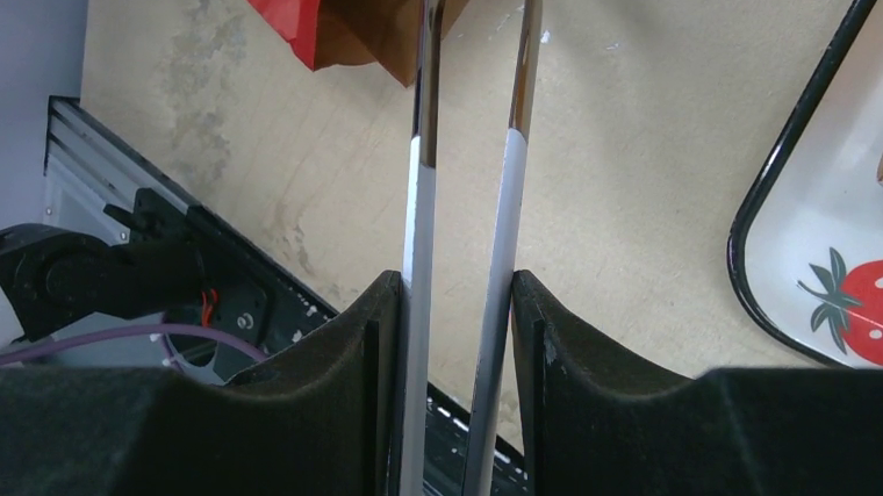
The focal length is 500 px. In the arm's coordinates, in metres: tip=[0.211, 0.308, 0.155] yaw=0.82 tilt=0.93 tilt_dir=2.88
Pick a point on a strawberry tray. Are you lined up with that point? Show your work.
Strawberry tray: pixel (834, 248)
Going straight down, the gripper lands at: (601, 231)
Offset right in the picture ≈ 0.101 m
Offset up in the picture ≈ -0.001 m
Picture right, in the arm's axes = (cos(yaw), sin(yaw)) = (cos(0.82), sin(0.82)) = (0.682, 0.731)
Picture up, in the arm's axes = (-sin(yaw), cos(yaw)) = (-0.731, 0.682)
Move = offset right × picture right + offset up × picture up = 0.101 × (0.682, 0.731) + (-0.001) × (-0.731, 0.682) = (0.070, 0.073) m
Target = tip + move = (0.211, 0.308) + (0.070, 0.073) = (0.281, 0.381) m
Distance to move = √(0.070² + 0.073²) = 0.101 m
Lined up (within 0.02 m)? 0.101 ≥ 0.02, so no
